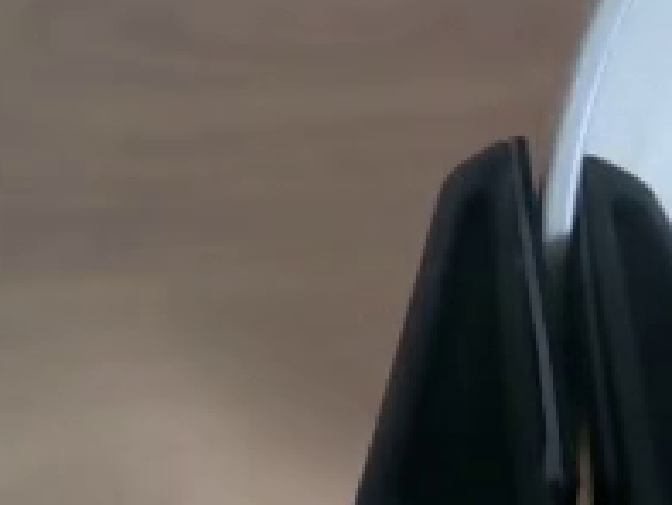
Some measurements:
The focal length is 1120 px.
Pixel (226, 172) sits 9.3 in from the camera.
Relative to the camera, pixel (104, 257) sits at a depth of 9.0 in.
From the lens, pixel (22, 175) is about 9.0 in away.
